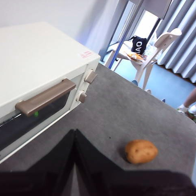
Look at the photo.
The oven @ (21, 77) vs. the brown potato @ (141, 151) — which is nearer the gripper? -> oven
